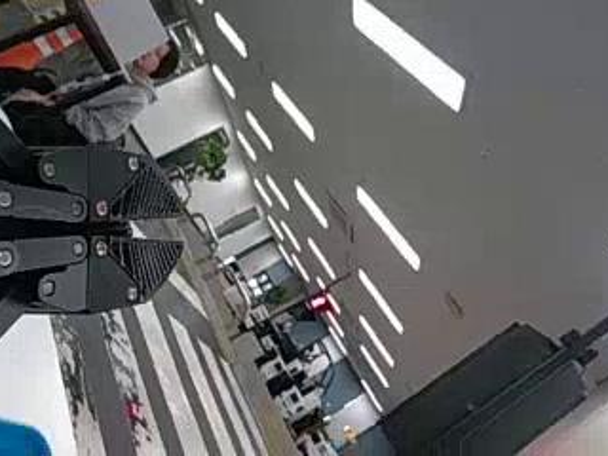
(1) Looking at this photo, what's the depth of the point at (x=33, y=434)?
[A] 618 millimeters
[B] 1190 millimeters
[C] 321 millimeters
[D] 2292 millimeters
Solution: C
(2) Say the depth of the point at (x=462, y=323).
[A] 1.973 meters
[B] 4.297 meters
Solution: B
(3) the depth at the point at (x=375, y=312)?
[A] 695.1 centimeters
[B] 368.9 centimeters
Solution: A
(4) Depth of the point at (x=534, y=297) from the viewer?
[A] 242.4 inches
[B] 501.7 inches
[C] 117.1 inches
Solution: C
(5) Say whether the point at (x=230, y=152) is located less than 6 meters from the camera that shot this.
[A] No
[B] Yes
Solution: A
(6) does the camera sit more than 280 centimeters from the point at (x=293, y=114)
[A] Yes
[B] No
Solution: A
